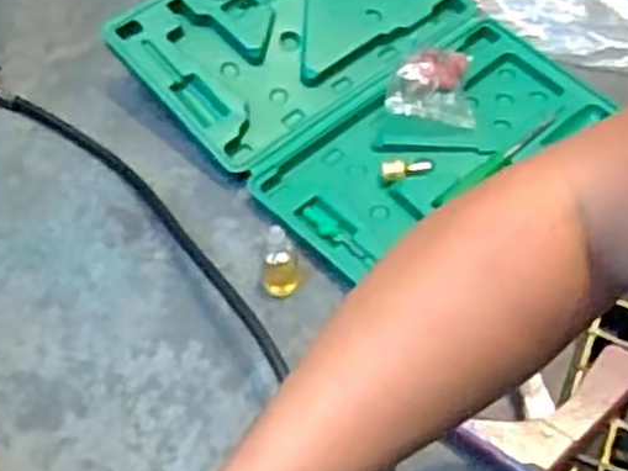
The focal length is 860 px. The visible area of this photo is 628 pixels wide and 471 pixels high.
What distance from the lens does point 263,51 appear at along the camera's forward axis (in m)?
0.88

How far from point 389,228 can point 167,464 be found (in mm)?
280

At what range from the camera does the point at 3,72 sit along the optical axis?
0.91 meters

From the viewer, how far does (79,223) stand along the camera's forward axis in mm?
796

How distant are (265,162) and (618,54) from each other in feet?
1.35

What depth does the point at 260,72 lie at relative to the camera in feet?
2.86

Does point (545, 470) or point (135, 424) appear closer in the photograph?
point (545, 470)

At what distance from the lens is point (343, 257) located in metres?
0.75

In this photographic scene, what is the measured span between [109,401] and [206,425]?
81mm

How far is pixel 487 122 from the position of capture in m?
0.85

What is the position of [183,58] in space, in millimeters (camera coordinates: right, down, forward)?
(-122, -169, 852)

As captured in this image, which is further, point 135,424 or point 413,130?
point 413,130

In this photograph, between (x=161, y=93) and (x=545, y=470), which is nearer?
(x=545, y=470)

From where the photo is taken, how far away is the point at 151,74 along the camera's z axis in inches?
32.95

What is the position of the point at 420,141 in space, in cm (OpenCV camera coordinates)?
(10.4, -9.1, 82.9)

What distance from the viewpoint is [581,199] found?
1.099 feet

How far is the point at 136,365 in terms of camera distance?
2.340 feet

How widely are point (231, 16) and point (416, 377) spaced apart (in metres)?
0.61

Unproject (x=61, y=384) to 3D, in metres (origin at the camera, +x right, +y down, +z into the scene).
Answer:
(-0.197, 0.118, 0.705)

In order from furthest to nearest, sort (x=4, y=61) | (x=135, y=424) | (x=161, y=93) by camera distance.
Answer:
1. (x=4, y=61)
2. (x=161, y=93)
3. (x=135, y=424)

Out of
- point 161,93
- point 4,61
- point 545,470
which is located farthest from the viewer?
point 4,61

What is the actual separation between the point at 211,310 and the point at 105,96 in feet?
0.93

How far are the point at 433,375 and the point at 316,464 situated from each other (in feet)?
0.21
